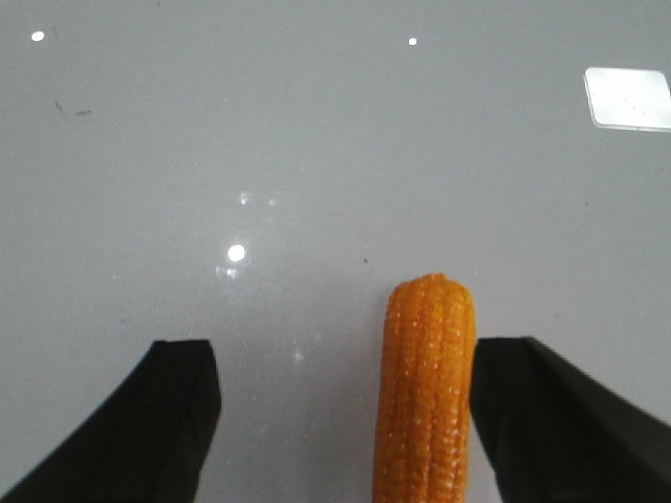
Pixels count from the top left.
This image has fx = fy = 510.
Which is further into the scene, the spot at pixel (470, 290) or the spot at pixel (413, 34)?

spot at pixel (413, 34)

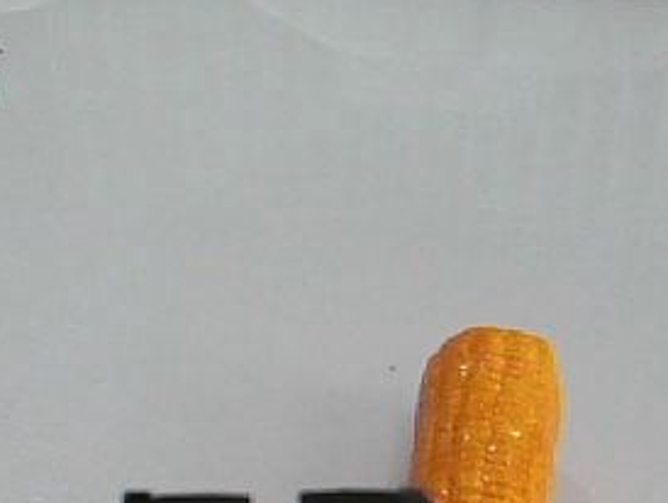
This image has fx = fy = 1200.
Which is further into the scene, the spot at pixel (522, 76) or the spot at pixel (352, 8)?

spot at pixel (352, 8)

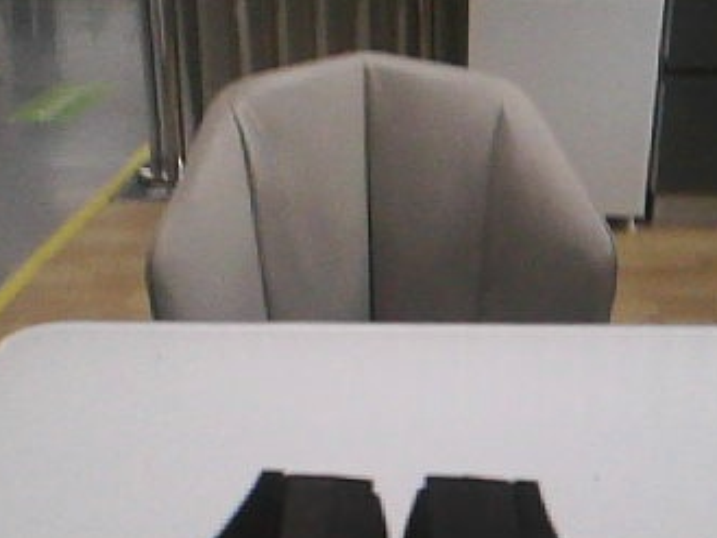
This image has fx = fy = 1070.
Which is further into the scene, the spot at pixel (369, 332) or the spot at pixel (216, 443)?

spot at pixel (369, 332)

